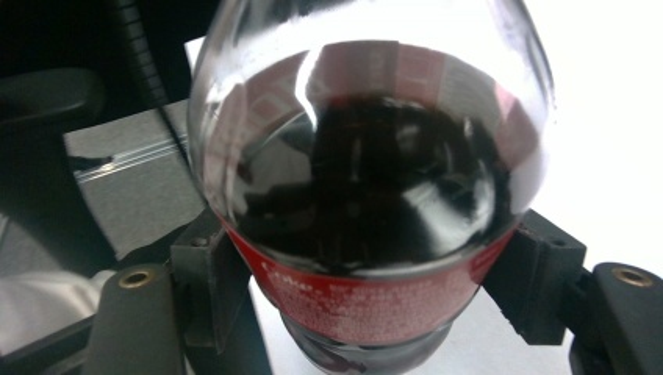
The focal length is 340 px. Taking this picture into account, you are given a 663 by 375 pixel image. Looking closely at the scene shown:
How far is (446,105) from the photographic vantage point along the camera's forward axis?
6.1cm

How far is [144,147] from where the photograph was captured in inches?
56.63

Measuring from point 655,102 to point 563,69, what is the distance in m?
0.072

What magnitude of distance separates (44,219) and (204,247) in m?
0.422

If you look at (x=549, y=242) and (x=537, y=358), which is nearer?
(x=549, y=242)

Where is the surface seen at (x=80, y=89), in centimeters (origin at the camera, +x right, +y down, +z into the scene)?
(-23.4, -9.1, 31.5)

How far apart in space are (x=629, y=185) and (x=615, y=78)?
0.125 meters

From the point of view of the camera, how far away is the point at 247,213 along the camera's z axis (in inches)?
2.38

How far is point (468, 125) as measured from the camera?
6.2cm

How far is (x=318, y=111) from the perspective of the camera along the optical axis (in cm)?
6.1

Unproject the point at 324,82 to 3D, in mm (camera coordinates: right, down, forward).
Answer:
(-1, -19, 60)

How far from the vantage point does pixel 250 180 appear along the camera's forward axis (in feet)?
0.200

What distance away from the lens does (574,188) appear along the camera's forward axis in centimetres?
22.0

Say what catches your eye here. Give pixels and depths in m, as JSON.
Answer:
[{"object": "bottle", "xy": [368, 180], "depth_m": 0.058}]

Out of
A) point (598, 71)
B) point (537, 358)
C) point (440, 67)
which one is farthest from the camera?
point (598, 71)

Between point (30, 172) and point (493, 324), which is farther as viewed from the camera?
point (30, 172)

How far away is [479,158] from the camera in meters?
0.062

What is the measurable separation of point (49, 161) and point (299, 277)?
0.407 m
